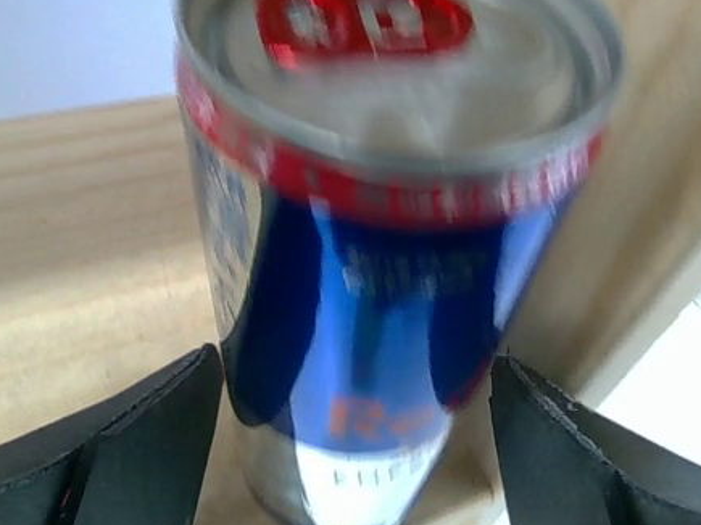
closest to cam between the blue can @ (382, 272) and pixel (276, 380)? the blue can @ (382, 272)
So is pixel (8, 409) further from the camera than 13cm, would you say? yes
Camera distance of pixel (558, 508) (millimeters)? 93mm
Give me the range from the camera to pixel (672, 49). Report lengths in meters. 0.085m
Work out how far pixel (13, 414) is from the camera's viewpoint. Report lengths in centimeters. 17.6cm
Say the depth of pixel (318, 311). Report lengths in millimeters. 85mm
